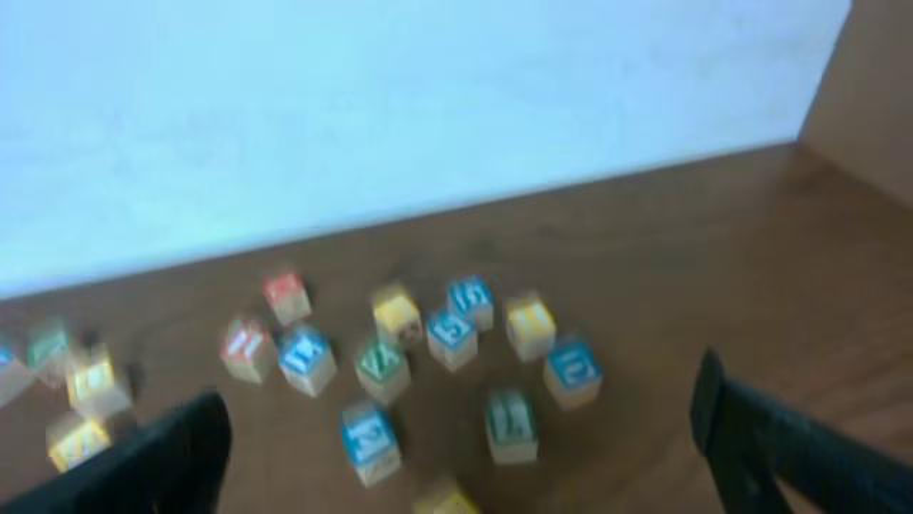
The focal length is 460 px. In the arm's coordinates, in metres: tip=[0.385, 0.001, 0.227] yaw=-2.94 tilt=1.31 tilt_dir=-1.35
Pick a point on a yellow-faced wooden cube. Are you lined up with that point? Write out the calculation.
Yellow-faced wooden cube: at (531, 321)
Going straight down, the gripper lands: below the picture
Offset right in the picture ≈ 0.048 m
Offset up in the picture ≈ 0.207 m
Picture right, in the arm's axes = (cos(yaw), sin(yaw)) = (cos(-2.94), sin(-2.94)) = (-0.980, -0.200)
Picture up, in the arm's axes = (-sin(yaw), cos(yaw)) = (0.200, -0.980)
Move = offset right × picture right + offset up × picture up = 0.048 × (-0.980, -0.200) + 0.207 × (0.200, -0.980) = (-0.006, -0.212) m
New position = tip + move = (0.385, 0.001) + (-0.006, -0.212) = (0.379, -0.211) m
Length of the move = √((-0.006)² + (-0.212)²) = 0.212 m
Lined up (within 0.02 m)? 0.212 ≥ 0.02, so no
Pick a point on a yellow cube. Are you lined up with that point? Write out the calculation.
Yellow cube: at (77, 436)
Going straight down, the gripper lands: below the picture
Offset right in the picture ≈ -0.279 m
Offset up in the picture ≈ 0.113 m
Picture right, in the arm's axes = (cos(yaw), sin(yaw)) = (cos(-2.94), sin(-2.94)) = (-0.980, -0.200)
Picture up, in the arm's axes = (-sin(yaw), cos(yaw)) = (0.200, -0.980)
Move = offset right × picture right + offset up × picture up = -0.279 × (-0.980, -0.200) + 0.113 × (0.200, -0.980) = (0.296, -0.055) m
New position = tip + move = (0.385, 0.001) + (0.296, -0.055) = (0.681, -0.054) m
Length of the move = √(0.296² + (-0.055)²) = 0.301 m
Lined up (within 0.02 m)? 0.301 ≥ 0.02, so no
